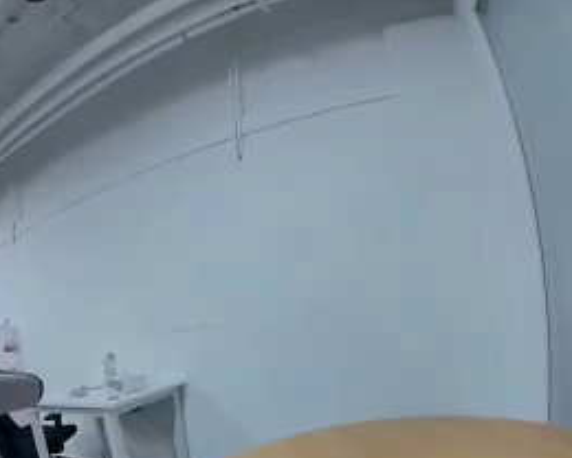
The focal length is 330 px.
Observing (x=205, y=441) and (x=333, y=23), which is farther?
(x=333, y=23)

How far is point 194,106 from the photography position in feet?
7.395

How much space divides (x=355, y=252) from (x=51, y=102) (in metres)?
2.346

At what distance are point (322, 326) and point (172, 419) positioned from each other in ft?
3.770

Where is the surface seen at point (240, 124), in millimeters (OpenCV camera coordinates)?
(-272, -643, 2084)

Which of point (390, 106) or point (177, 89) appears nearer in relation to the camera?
point (390, 106)

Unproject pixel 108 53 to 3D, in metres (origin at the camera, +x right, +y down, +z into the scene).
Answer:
(-1.099, -1.162, 2.002)

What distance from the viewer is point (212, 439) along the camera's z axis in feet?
5.548

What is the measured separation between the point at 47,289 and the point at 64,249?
398mm

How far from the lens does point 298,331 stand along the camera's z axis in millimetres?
1668

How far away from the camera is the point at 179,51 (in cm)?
244.7

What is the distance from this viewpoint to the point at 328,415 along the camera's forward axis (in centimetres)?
150.8

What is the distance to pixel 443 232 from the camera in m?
1.528

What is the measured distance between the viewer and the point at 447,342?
1393mm

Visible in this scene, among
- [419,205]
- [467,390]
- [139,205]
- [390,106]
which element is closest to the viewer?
[467,390]

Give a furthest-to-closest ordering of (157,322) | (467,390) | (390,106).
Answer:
(157,322), (390,106), (467,390)

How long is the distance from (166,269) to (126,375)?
69.2 centimetres

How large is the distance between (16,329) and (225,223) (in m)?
2.433

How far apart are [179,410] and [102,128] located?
7.285 feet

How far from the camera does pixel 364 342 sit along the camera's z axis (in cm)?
153.8

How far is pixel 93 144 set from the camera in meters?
2.561

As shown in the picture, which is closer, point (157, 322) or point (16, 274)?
point (157, 322)

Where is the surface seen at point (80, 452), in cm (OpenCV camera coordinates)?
(-173.7, 169.5, 204.6)
